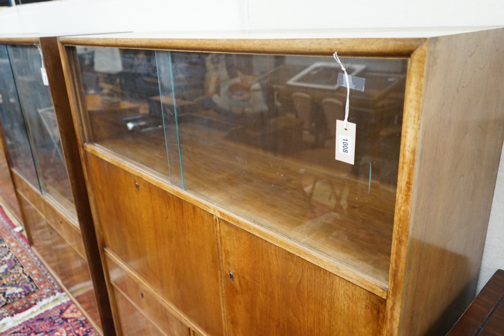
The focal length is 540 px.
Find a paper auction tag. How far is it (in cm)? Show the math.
Location: (345, 142)
Opposite edges: (344, 121), (346, 162)
Span in pixels = sqrt((346 - 344)**2 + (162 - 121)**2) = 41 px
Physical span ~ 7.4 cm
Depth = focal length * physical span / span in pixels = 540 * 7.4 / 41 = 97.5 cm
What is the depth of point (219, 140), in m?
1.32
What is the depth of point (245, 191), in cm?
127.1
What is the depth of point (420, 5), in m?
1.13
